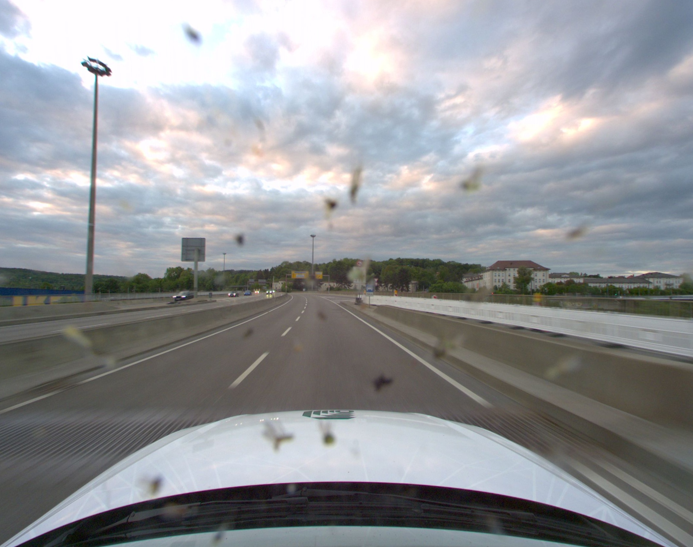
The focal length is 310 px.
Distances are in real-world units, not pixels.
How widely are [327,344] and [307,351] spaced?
4.03 ft

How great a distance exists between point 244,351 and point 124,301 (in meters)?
38.6

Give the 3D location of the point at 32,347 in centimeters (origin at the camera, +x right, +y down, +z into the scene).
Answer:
(-607, 140, 557)

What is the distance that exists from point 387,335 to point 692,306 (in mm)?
14694

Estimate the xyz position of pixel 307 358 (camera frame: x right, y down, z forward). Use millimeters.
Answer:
(-922, 1972, 7169)

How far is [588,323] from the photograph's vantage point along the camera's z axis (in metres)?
11.4

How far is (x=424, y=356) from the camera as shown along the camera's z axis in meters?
7.50

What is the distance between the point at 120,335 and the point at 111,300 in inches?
1652

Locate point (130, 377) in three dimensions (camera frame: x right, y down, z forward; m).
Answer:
(-4.11, 1.94, 5.58)

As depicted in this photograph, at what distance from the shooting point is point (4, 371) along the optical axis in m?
4.95

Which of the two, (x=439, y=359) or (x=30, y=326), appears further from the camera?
(x=30, y=326)

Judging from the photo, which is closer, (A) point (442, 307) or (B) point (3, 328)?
(B) point (3, 328)

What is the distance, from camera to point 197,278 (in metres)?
38.3

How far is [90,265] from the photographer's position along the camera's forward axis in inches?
1501

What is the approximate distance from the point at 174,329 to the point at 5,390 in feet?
22.4

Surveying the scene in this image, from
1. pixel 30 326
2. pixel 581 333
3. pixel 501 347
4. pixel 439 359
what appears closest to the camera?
pixel 501 347

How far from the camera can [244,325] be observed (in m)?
14.8

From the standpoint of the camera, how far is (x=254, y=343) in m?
9.45

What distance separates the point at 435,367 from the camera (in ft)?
20.7

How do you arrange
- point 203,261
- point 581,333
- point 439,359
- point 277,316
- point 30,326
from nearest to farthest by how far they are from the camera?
point 439,359 → point 581,333 → point 30,326 → point 277,316 → point 203,261

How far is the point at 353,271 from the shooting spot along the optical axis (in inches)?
1211

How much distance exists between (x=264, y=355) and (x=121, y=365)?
3.17 meters
